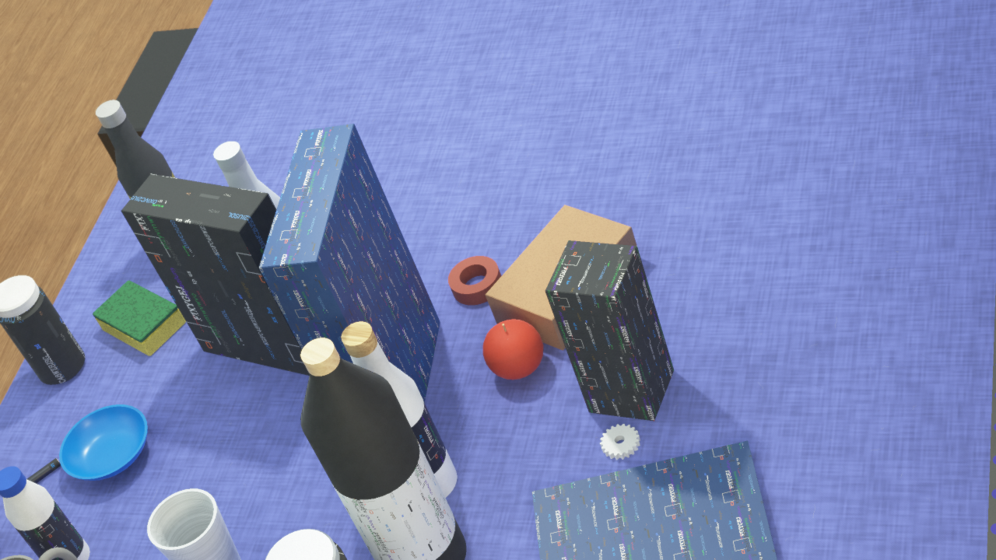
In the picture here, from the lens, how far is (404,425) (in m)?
1.50

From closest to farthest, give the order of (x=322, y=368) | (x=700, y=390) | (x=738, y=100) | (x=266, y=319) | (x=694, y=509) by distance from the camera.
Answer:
(x=322, y=368)
(x=694, y=509)
(x=700, y=390)
(x=266, y=319)
(x=738, y=100)

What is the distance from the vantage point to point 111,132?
193.1 centimetres

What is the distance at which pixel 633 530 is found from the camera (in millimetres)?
1581

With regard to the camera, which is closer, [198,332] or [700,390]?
[700,390]

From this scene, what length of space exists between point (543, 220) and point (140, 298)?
491 mm

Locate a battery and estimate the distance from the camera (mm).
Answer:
[44,471], 1860 mm

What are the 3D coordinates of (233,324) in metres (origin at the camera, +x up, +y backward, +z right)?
(-0.050, -1.857, -0.295)

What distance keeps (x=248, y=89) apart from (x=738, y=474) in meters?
1.00

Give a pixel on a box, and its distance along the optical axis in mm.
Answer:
(346, 256), 1608 mm

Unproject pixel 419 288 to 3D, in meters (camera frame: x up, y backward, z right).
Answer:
(-0.009, -1.810, -0.085)

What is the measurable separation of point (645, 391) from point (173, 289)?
0.56 m

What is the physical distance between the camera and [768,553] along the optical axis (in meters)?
1.52

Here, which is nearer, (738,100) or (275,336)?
(275,336)

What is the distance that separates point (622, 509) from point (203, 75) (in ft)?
3.42

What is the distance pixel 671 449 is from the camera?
1.66 meters

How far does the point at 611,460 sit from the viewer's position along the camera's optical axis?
1.67 m

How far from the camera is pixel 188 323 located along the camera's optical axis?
1.90m

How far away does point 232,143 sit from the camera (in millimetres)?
1812
